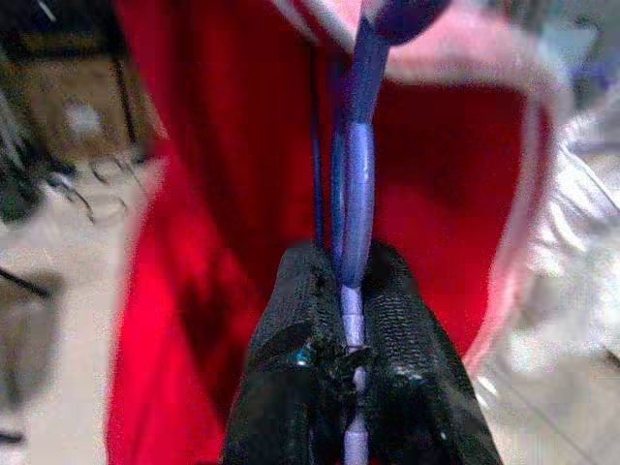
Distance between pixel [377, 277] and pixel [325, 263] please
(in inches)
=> 0.4
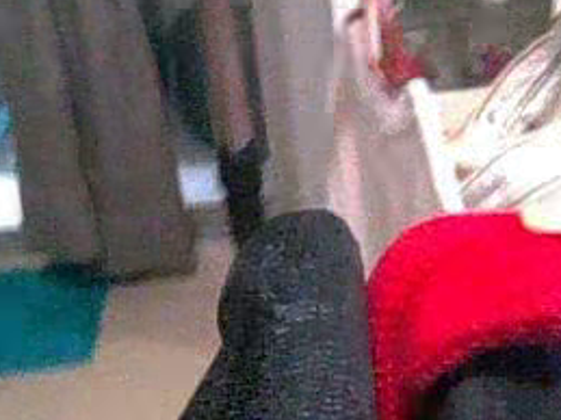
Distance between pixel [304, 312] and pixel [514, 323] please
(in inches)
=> 0.7
